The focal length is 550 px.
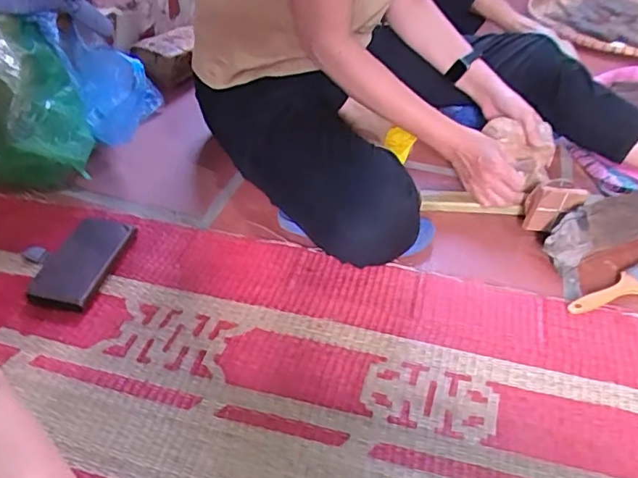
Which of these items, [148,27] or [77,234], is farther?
[148,27]

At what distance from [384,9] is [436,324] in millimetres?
474

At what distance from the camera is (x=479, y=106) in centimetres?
91.1

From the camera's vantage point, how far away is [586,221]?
73.3 cm

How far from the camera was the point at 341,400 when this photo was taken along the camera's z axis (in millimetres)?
591

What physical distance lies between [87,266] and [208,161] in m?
0.282

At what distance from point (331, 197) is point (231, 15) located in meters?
0.291

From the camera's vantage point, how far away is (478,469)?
0.538 m

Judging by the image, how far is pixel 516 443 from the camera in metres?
0.556

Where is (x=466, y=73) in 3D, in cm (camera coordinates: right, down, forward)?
(23.2, -26.0, 86.8)

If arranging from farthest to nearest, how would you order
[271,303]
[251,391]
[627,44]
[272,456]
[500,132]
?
[627,44], [500,132], [271,303], [251,391], [272,456]

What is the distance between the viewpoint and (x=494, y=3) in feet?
3.674

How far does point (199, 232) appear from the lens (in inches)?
30.38

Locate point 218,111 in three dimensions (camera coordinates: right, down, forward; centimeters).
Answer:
(-15.6, -19.7, 85.0)

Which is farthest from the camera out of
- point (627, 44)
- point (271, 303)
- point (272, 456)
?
point (627, 44)

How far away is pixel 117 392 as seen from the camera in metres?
0.587

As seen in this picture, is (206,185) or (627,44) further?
(627,44)

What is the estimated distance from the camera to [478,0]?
3.665ft

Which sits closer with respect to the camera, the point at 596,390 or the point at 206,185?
the point at 596,390

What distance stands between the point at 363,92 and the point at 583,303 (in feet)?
1.288

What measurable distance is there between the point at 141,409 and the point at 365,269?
1.052ft

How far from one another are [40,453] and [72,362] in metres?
0.311

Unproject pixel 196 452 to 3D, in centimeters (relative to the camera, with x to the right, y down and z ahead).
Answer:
(-12.1, 21.1, 54.3)
